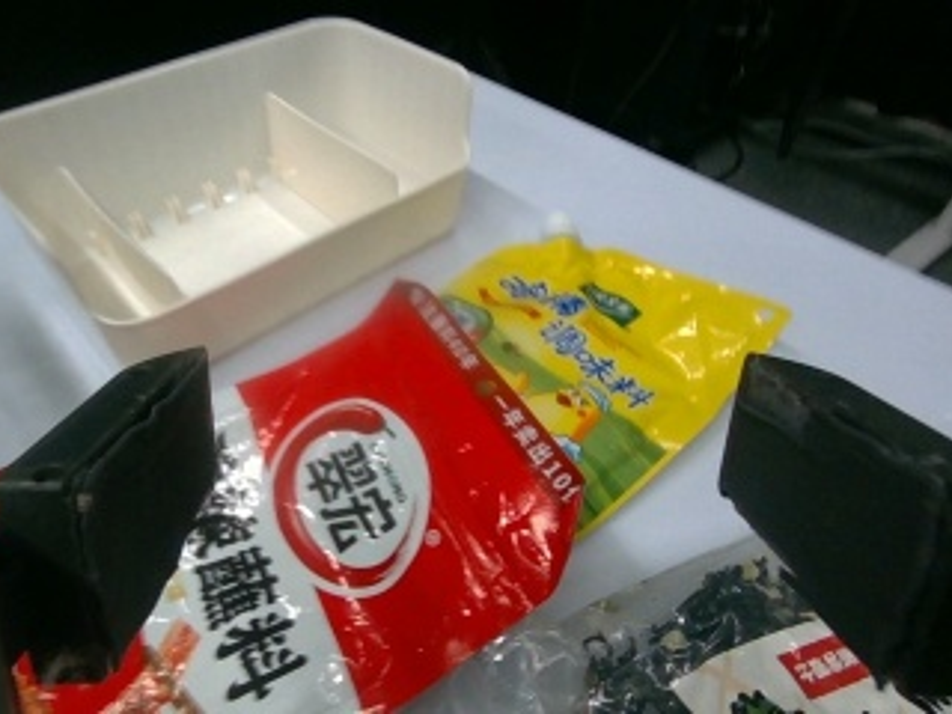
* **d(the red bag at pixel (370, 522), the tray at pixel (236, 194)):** 269 millimeters
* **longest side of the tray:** 248 millimeters
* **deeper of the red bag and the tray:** The tray
